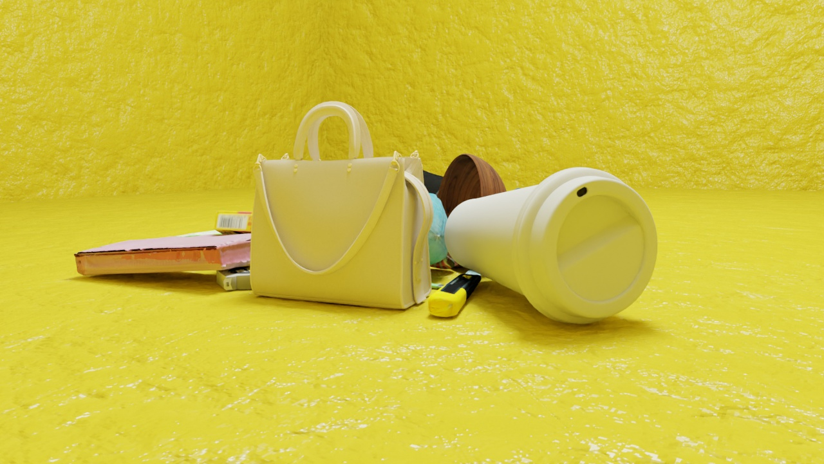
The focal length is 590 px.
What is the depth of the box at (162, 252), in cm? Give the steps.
Edge pixels: (75, 258), (250, 251)
True size parallel to the image plane ~ 21.2 cm
Size in the image = sqrt((250 - 75)**2 + (258 - 251)**2) = 175 px
Distance from the camera = focal length * true size / size in the image = 590 * 21.2 / 175 = 71.5 cm
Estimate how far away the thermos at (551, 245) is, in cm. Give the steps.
Edge pixels: (446, 245), (657, 245)
True size parallel to the image plane ~ 20.4 cm
Size in the image = 657 - 446 = 211 px
Distance from the camera = focal length * true size / size in the image = 590 * 20.4 / 211 = 57.0 cm
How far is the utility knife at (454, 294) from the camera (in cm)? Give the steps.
Edge pixels: (429, 311), (481, 278)
True size parallel to the image plane ~ 6.5 cm
Size in the image = sqrt((481 - 429)**2 + (311 - 278)**2) = 62 px
Distance from the camera = focal length * true size / size in the image = 590 * 6.5 / 62 = 61.9 cm
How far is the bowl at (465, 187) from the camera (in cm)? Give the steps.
Edge pixels: (496, 171), (437, 267)
True size parallel to the image plane ~ 14.6 cm
Size in the image = sqrt((496 - 437)**2 + (267 - 171)**2) = 113 px
Distance from the camera = focal length * true size / size in the image = 590 * 14.6 / 113 = 76.2 cm
